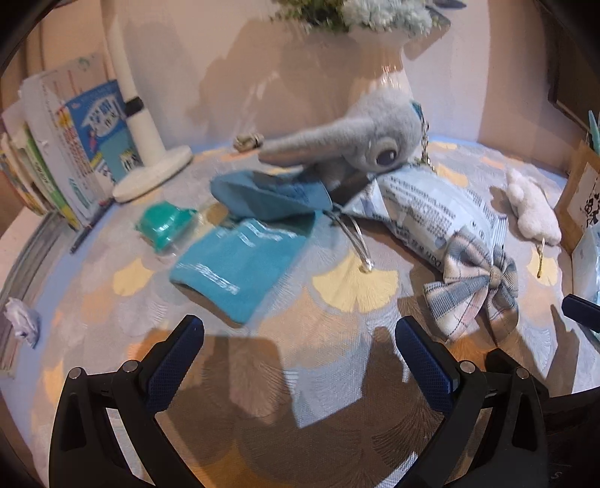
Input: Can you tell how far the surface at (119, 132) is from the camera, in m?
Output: That's 0.29 metres.
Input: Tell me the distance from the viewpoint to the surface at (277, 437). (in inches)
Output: 3 inches from the camera.
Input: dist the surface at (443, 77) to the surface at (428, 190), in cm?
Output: roughly 31 centimetres
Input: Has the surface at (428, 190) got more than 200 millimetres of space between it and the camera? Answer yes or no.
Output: no
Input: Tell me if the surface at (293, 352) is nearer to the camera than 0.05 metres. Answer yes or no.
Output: no
